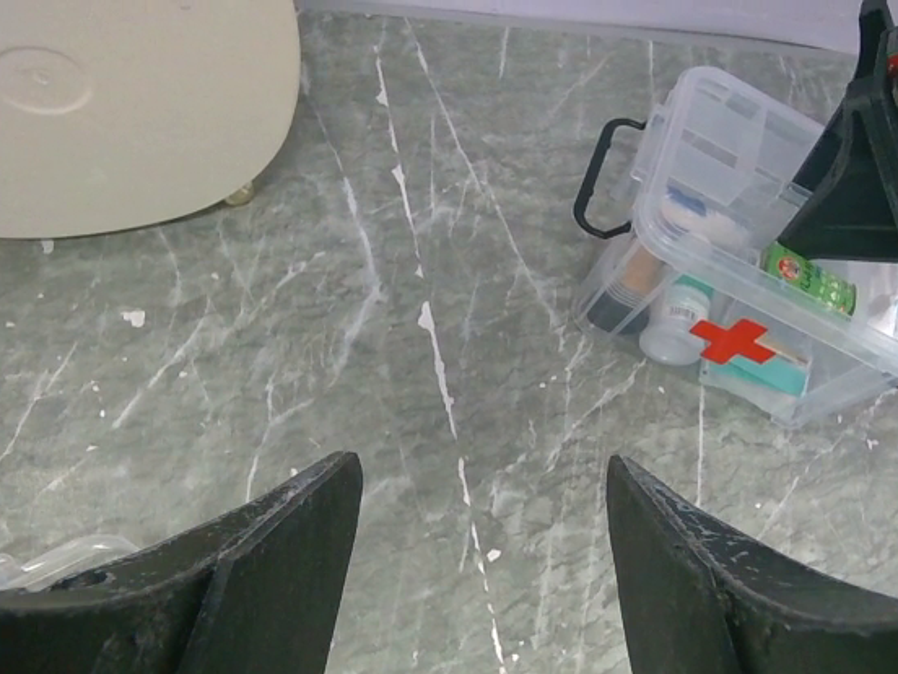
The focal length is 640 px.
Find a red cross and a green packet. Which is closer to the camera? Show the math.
Red cross: pixel (734, 341), depth: about 42.6 cm
Green packet: pixel (781, 264), depth: about 37.9 cm
Compare the depths: 37.9 < 42.6
Closer: green packet
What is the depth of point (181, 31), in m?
0.278
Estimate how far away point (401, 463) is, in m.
0.395
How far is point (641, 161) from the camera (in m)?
0.384
